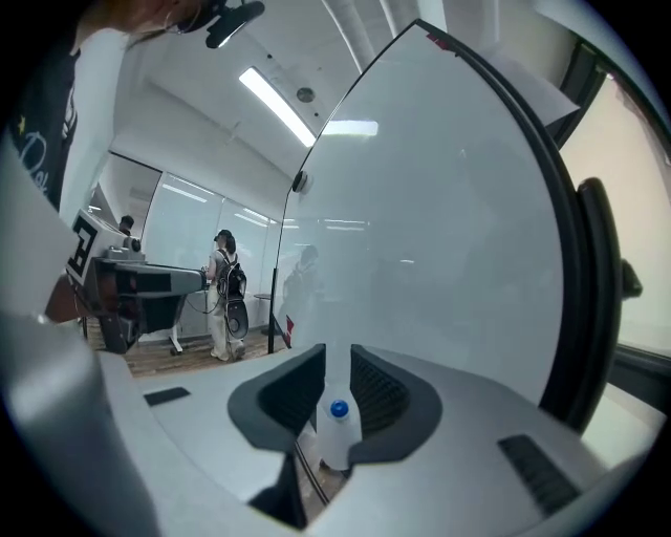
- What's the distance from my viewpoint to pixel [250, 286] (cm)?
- 289.9 centimetres
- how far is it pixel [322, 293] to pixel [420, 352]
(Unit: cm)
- 25.4 centimetres
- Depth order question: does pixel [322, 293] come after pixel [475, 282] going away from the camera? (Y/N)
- Y
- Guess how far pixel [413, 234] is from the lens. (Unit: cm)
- 16.1 centimetres
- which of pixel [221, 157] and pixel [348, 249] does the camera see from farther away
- pixel [221, 157]
